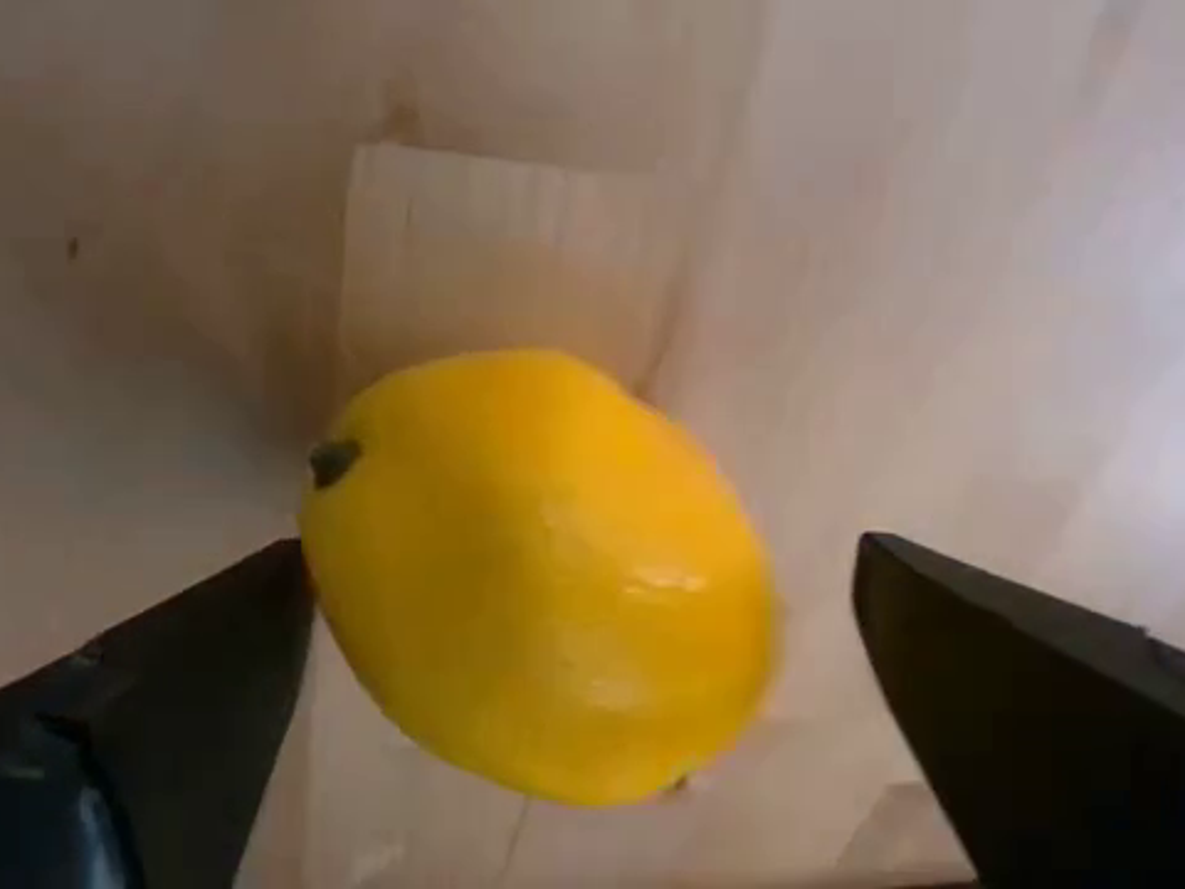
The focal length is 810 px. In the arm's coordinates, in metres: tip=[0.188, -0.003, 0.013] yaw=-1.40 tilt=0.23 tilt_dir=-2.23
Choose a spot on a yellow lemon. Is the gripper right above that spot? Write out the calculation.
Yellow lemon: pixel (536, 574)
Going straight down, the gripper lands at: (574, 584)
Error right in the picture ≈ -0.009 m
Error up in the picture ≈ 0.018 m
Picture right, in the arm's axes = (cos(yaw), sin(yaw)) = (cos(-1.40), sin(-1.40)) = (0.170, -0.985)
Picture up, in the arm's axes = (-sin(yaw), cos(yaw)) = (0.985, 0.170)
Move = error right × picture right + error up × picture up = -0.009 × (0.170, -0.985) + 0.018 × (0.985, 0.170) = (0.016, 0.012) m
Goal = tip + move = (0.188, -0.003) + (0.016, 0.012) = (0.204, 0.009) m
Distance to move = √(0.016² + 0.012²) = 0.02000 m
Lined up (within 0.02 m)? 0.02000 ≥ 0.02, so no
